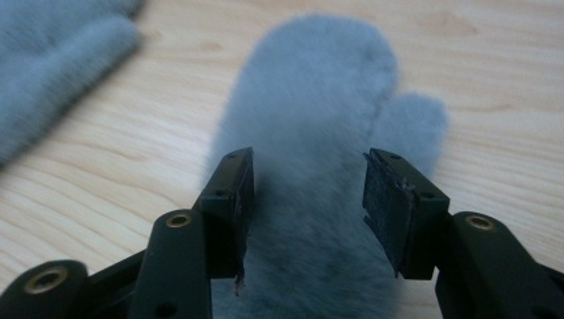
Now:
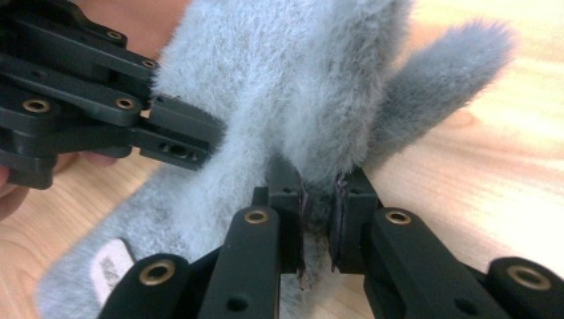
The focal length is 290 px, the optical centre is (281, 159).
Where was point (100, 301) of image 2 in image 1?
out of view
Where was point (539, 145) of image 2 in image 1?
[195, 46]
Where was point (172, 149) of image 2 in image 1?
moved
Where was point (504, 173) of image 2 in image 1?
[168, 64]
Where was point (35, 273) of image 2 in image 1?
out of view
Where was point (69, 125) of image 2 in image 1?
moved
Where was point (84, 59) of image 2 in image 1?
out of view
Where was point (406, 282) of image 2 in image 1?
on the gripper
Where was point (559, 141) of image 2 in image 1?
[207, 42]
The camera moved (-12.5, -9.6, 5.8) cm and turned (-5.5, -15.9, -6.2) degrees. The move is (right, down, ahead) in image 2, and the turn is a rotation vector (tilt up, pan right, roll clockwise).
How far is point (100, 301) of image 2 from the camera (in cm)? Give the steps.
Same point in image 1: out of view, so can't triangulate
Depth ≈ 16.5 cm
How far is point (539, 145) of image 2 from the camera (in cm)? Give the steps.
Same point in image 1: (195, 46)
Lens distortion: small
Corrected for the turn = (195, 46) rotated by (5.5, 15.9, 6.2) degrees = (290, 13)
Shift in x = 290 - 539 = -249 px
Pixels from centre = 290 - 281 = 9 px
Depth = (focal length × move right - pixels from centre × move ahead) / shift = (290 × (-12.5) - 9 × 5.8) / (-249) = (-3625 - 52.2) / (-249) = -3677.2 / (-249) = 14.8 cm
